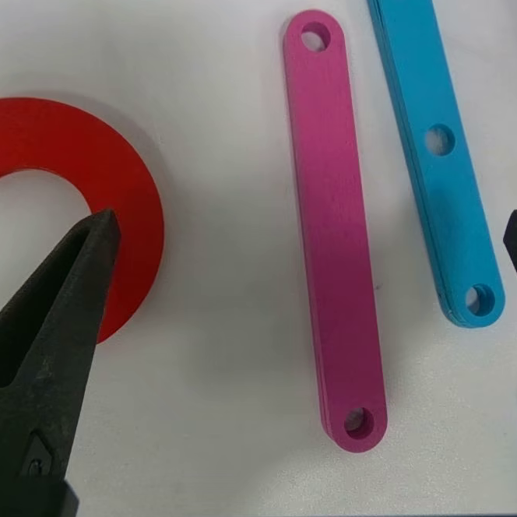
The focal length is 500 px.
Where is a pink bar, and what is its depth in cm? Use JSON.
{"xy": [335, 228], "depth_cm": 14.9}
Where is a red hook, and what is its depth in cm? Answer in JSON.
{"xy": [96, 160], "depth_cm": 13.5}
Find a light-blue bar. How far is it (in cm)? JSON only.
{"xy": [435, 152], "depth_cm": 16.4}
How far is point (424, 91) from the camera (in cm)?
16.1
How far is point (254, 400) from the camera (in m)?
0.146
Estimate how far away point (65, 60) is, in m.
0.142
